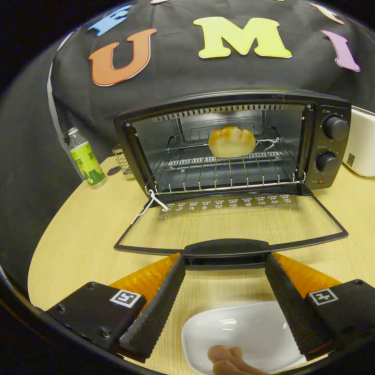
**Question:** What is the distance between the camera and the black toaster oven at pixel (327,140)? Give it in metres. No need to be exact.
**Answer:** It's about 0.17 m away.

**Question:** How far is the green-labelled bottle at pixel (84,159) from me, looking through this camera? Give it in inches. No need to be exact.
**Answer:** Depth: 15 in.

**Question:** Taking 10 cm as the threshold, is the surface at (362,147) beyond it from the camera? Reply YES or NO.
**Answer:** YES

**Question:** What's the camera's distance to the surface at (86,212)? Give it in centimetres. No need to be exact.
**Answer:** Estimated at 37 cm.

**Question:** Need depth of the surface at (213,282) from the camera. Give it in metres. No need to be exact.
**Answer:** Its depth is about 0.17 m.

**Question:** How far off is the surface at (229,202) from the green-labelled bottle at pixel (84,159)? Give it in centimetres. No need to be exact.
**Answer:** I'd say 39 cm.

